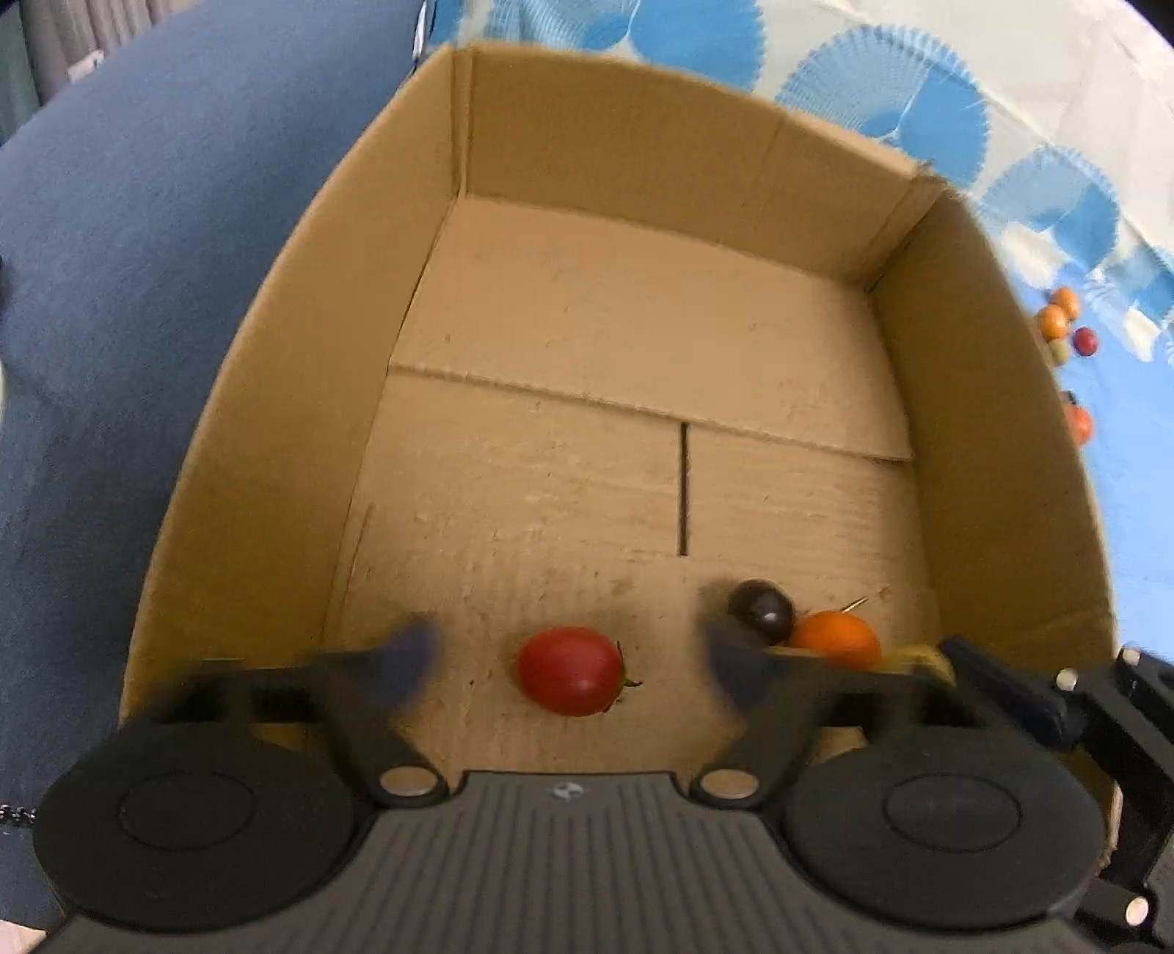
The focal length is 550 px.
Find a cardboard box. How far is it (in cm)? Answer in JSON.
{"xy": [601, 343], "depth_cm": 24.8}
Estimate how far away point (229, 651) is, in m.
0.113
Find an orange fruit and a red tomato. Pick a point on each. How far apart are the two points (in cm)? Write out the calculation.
Orange fruit: pixel (833, 634), depth ≈ 17.0 cm
Red tomato: pixel (569, 667), depth ≈ 16.3 cm
Difference across the image ≈ 9.2 cm
Depth difference = 17.0 - 16.3 = 0.7 cm
Total distance = √(difference across the image² + depth difference²) = √(9.2² + 0.7²) = 9.2 cm
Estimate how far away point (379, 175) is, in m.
0.166
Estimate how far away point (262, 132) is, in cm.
18.2
